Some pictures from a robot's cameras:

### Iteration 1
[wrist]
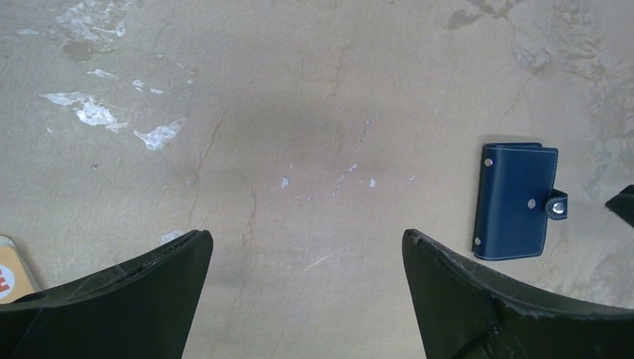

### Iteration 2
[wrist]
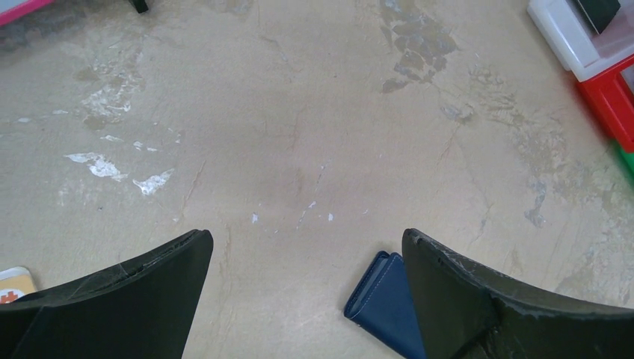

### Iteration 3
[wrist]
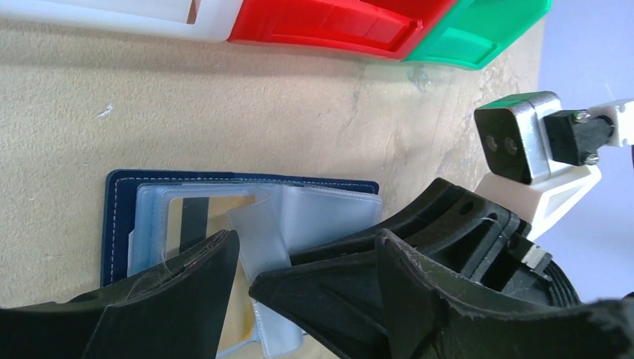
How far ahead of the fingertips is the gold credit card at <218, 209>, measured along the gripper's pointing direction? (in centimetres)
1.5cm
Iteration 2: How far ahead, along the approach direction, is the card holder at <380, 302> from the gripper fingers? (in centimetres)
3.9cm
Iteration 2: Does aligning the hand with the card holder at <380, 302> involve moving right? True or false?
true
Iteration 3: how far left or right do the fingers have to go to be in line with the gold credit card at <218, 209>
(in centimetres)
left by 4.3cm
